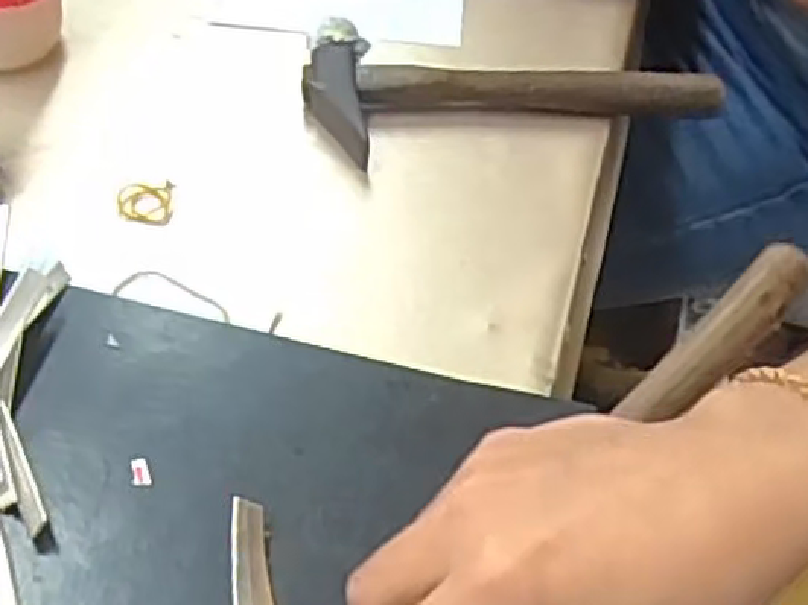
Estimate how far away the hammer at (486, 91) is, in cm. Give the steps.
Edge pixels: (310, 43), (720, 107)
Actual size parallel to the image plane: about 21.1 cm
Size in pixels = sqrt((720 - 310)^2 + (107 - 43)^2) = 415 px
Focal length: about 1050 px
Depth = focal length * actual size / size in pixels = 1050 * 21.1 / 415 = 53.4 cm
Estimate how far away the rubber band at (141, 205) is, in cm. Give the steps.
Edge pixels: (116, 205), (174, 205)
Actual size parallel to the image plane: about 2.8 cm
Size in pixels = 174 - 116 = 58 px
Depth = focal length * actual size / size in pixels = 1050 * 2.8 / 58 = 50.7 cm
